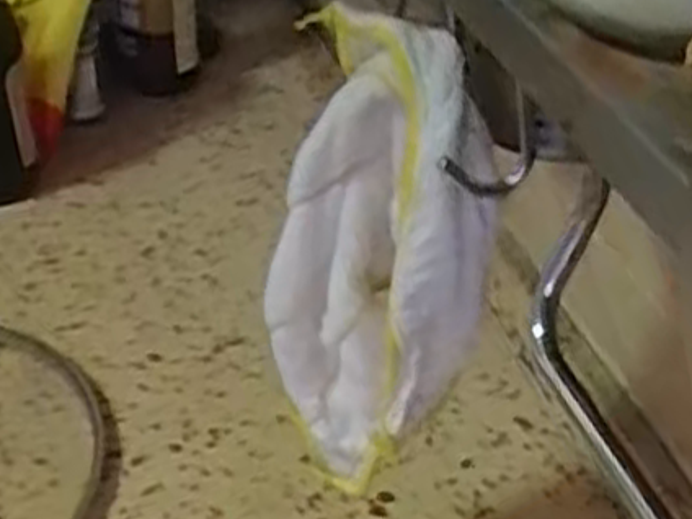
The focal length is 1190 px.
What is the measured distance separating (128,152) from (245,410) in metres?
0.317

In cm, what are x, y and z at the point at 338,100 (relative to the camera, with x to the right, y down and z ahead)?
(-0.3, -5.7, 42.8)

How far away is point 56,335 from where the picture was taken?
28.78 inches

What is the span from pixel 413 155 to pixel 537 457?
0.288 m

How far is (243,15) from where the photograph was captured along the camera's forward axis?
100.7 centimetres

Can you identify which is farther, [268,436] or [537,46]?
[268,436]

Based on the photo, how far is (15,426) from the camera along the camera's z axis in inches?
26.47

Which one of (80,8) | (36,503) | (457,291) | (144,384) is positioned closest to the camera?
(457,291)

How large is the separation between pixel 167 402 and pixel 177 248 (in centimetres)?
15.8

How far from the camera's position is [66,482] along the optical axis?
0.632 meters

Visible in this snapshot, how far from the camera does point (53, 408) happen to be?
0.680 m

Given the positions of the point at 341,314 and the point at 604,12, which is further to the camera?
the point at 341,314

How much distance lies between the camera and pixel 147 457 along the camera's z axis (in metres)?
0.647

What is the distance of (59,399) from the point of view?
0.685 meters

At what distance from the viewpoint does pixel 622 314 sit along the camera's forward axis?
67.7cm

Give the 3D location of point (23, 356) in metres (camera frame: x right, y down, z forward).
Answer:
(-0.192, 0.058, 0.718)

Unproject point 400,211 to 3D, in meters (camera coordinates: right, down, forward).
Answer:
(0.019, -0.017, 0.422)

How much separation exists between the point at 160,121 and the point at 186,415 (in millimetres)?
330

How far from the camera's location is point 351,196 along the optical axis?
450 mm

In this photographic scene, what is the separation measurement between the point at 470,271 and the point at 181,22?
586 millimetres

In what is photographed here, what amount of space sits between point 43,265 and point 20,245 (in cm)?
1.9

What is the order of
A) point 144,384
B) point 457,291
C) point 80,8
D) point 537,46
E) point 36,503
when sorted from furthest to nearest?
point 80,8, point 144,384, point 36,503, point 457,291, point 537,46

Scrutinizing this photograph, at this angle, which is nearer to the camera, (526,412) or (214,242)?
(526,412)
